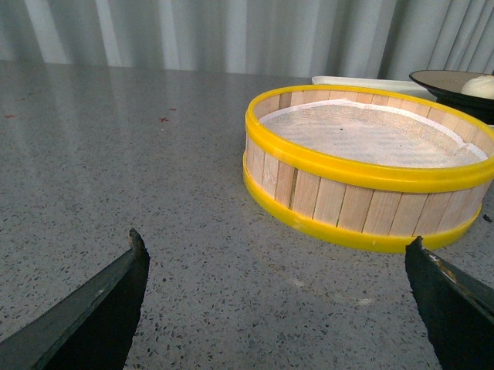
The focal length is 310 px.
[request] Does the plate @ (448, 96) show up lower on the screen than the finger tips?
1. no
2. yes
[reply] 1
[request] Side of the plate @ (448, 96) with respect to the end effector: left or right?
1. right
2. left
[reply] 1
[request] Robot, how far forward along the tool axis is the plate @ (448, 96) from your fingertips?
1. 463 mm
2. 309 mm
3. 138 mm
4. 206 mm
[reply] 2
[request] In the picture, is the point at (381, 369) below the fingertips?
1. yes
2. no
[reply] 1
